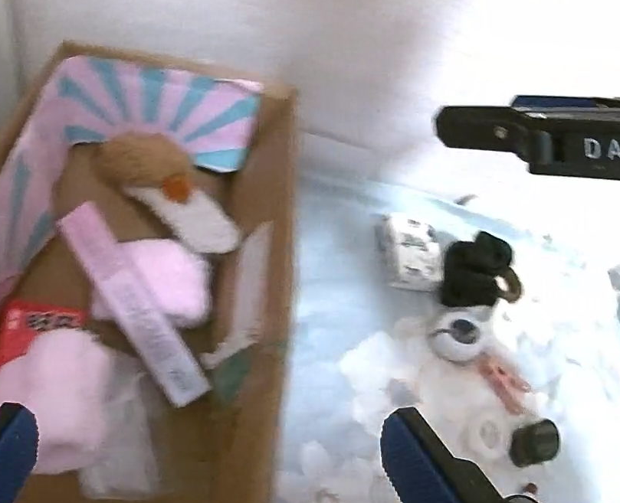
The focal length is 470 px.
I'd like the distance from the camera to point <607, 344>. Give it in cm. Estimated at 46.6 cm.
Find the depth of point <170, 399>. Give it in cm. 27.0 cm or so.
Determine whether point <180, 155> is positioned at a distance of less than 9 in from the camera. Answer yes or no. No.
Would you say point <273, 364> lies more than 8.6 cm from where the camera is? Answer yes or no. Yes.
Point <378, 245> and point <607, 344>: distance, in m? Roughly 0.317 m in a straight line.
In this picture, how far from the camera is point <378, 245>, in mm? 408 mm, roughly.
